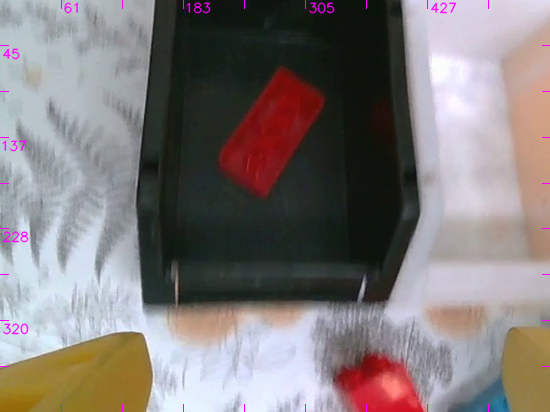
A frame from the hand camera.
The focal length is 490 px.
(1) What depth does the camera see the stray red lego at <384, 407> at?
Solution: 238mm
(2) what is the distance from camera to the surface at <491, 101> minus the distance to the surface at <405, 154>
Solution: 105mm
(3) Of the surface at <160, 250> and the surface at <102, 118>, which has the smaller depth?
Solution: The surface at <160, 250>
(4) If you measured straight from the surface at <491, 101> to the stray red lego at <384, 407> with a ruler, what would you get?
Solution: 213mm
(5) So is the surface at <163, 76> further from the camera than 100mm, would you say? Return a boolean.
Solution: True
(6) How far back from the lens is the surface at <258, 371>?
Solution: 263mm
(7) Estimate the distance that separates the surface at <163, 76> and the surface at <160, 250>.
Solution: 74mm
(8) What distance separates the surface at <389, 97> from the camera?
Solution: 227mm
